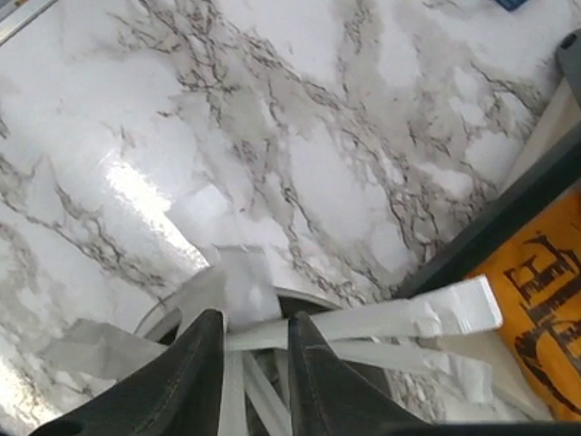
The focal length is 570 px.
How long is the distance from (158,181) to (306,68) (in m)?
0.12

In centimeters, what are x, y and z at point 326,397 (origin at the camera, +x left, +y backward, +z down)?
(-0.6, -8.6, 2.8)

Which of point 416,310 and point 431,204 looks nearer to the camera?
point 416,310

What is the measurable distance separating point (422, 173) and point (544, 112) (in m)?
0.10

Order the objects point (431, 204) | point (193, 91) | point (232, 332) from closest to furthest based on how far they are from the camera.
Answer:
point (232, 332) → point (193, 91) → point (431, 204)

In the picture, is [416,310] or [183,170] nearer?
[416,310]

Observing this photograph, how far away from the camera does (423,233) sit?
0.38 meters

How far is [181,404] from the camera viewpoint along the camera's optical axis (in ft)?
0.28

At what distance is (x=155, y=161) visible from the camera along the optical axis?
1.121 feet

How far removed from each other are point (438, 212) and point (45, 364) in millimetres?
262

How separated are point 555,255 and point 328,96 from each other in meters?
0.17

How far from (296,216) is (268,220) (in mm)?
18

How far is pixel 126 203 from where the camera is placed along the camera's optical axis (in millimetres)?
335

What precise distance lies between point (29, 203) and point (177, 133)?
95 millimetres

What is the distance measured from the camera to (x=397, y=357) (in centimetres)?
18.3

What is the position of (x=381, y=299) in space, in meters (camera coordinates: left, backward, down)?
(-0.059, -0.365, 0.053)

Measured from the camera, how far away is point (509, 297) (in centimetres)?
32.3

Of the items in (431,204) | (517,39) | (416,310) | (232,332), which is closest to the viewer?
(416,310)

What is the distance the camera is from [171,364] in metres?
0.10

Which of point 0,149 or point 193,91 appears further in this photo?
point 193,91

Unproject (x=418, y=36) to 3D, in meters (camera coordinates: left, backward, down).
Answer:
(-0.085, -0.390, -0.121)

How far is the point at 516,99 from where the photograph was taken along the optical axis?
0.40 m

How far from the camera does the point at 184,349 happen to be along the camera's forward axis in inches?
4.36
